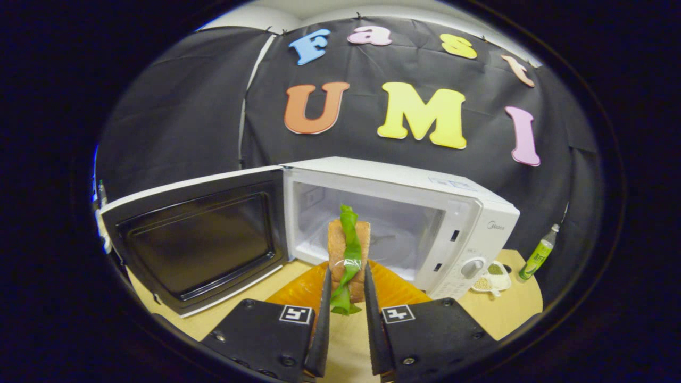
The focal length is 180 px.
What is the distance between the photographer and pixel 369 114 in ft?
1.92

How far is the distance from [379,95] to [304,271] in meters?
0.73

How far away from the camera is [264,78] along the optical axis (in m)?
0.53

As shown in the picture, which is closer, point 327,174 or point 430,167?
point 327,174

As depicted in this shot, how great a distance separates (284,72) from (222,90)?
34.0 centimetres

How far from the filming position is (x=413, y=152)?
570 mm

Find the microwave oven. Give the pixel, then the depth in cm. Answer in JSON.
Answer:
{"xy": [457, 213], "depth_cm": 22.6}

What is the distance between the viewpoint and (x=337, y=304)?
107mm

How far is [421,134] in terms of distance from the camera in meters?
0.54

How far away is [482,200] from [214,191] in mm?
424

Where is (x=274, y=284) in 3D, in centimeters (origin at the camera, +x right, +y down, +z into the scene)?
(-14.8, 22.5, 30.6)

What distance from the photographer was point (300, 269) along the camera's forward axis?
0.37 meters

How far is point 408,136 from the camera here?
563 millimetres

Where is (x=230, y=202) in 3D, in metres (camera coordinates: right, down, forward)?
(-0.188, 0.013, 0.241)

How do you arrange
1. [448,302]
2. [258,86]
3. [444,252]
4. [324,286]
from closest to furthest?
[448,302] < [324,286] < [444,252] < [258,86]

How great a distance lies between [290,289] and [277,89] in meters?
0.81

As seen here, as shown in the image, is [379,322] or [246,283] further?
[246,283]

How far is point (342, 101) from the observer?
58.9cm
